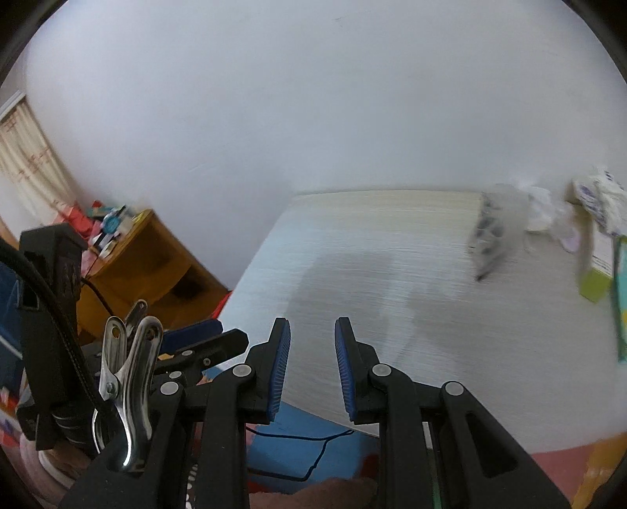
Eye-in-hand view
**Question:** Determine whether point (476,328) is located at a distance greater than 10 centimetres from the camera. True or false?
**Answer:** true

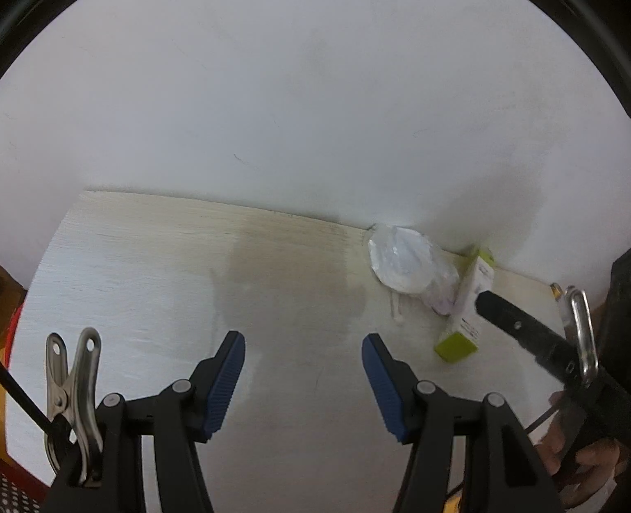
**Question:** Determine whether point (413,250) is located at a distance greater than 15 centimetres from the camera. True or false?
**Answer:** true

